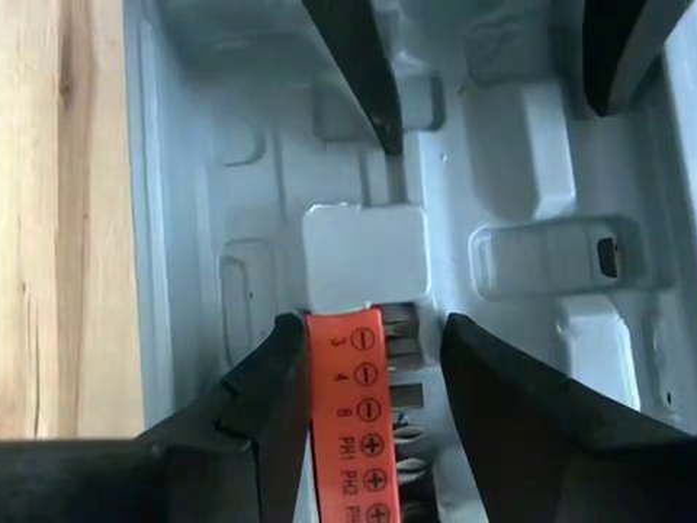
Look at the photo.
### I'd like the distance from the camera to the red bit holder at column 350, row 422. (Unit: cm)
About 9.7 cm

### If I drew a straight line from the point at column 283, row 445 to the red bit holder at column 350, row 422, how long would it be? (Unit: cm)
About 2.6 cm

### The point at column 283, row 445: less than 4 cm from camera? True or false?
False

